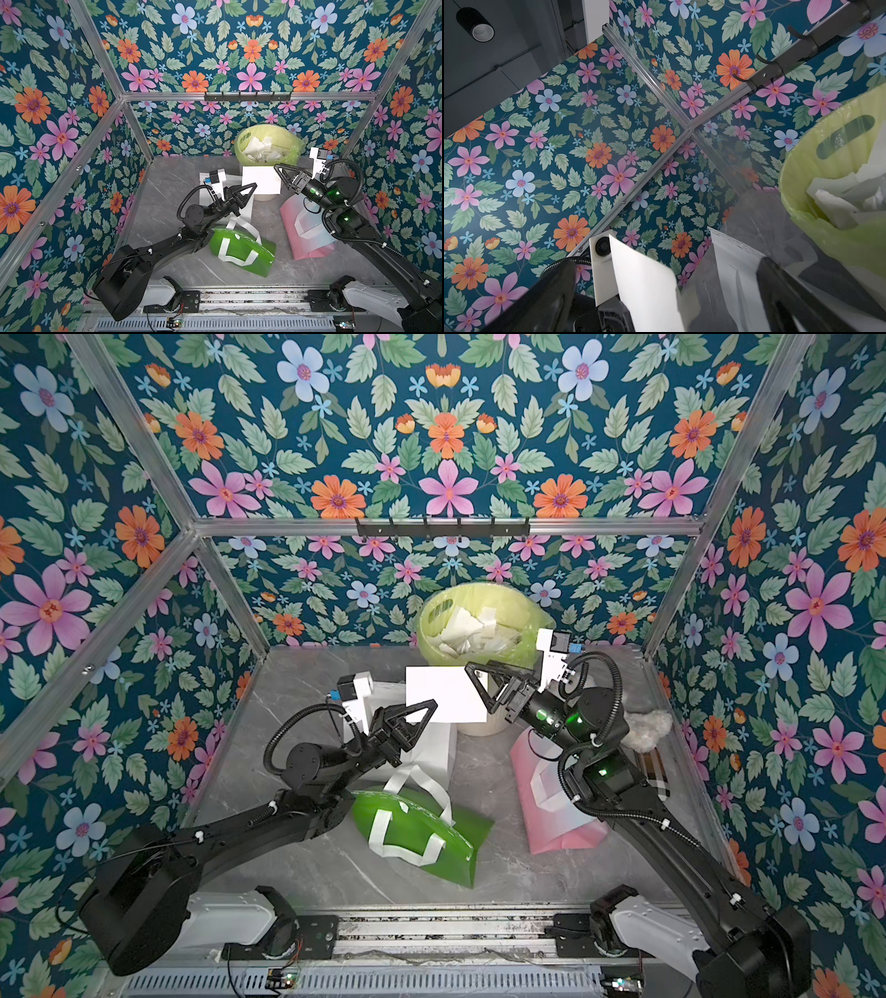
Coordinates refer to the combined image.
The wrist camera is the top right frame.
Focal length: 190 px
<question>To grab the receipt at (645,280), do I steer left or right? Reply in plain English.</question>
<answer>In the photo, the receipt at (645,280) is found to the left of the gripper.</answer>
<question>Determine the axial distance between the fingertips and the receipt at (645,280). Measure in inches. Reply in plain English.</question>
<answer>Along where the gripper points, the separation between its tips and the receipt at (645,280) is 0.3 inches.</answer>
